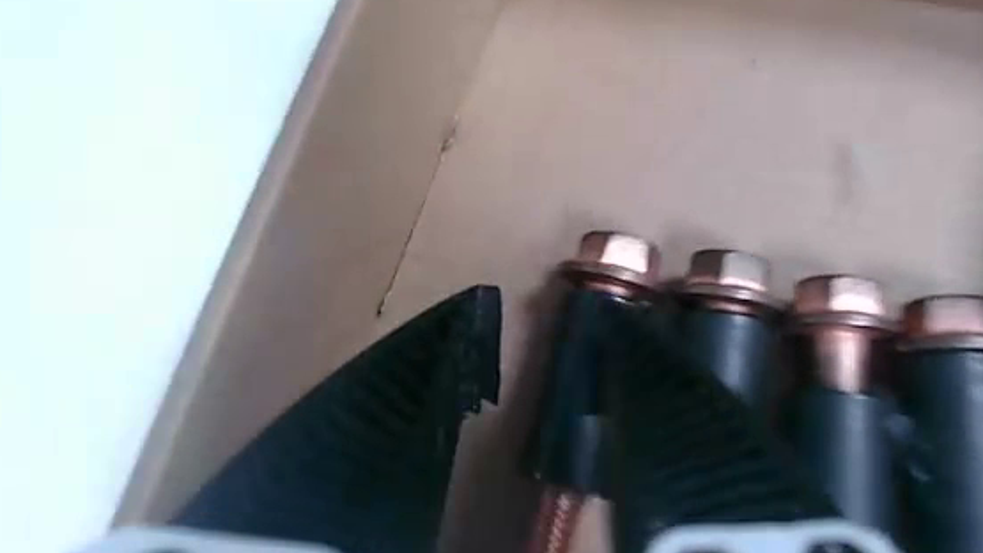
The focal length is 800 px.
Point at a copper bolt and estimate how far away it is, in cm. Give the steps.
Position in the image: (842, 314)
Edge pixels: (827, 277), (869, 383)
Span in the image = √((869 - 827)² + (383 - 277)²) = 114 px
True span ≈ 1.9 cm
Depth = focal length × true span / span in the image = 800 × 1.9 / 114 = 13.3 cm
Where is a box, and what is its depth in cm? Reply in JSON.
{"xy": [691, 13], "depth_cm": 18.2}
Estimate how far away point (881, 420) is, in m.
0.132
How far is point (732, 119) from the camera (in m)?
0.172
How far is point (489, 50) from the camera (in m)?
0.190
